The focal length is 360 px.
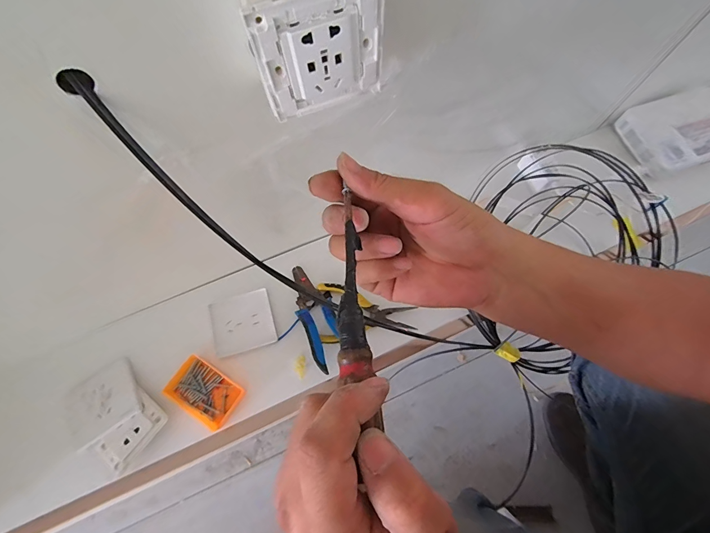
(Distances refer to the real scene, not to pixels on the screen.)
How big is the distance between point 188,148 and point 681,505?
1.866 feet

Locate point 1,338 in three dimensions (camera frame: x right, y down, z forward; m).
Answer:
(-0.548, 0.112, 0.559)

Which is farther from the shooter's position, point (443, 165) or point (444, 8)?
point (443, 165)

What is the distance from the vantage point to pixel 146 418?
0.472 meters

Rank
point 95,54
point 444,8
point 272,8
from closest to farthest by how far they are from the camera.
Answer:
point 272,8 < point 95,54 < point 444,8

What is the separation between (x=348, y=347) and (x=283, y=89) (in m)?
0.181

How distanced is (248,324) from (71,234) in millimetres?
414

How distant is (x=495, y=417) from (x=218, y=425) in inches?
19.32

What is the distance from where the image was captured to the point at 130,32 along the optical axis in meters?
0.222

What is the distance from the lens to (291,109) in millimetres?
267

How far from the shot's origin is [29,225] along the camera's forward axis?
24.67 inches

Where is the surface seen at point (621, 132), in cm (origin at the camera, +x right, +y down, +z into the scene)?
(46.2, -23.3, 62.4)

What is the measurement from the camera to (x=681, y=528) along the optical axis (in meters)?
0.353

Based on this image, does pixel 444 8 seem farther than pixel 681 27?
No

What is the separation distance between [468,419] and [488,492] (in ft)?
0.386

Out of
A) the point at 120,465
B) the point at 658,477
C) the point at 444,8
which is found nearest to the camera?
the point at 444,8

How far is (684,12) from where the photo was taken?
1.768 feet

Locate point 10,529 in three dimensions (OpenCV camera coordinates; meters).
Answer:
(-0.434, 0.332, 0.454)

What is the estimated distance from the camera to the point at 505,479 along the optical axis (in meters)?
0.632

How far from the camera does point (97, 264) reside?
0.684 meters

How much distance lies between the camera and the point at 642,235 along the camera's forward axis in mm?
584

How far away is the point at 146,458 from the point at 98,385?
0.120m

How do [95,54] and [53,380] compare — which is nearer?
[95,54]
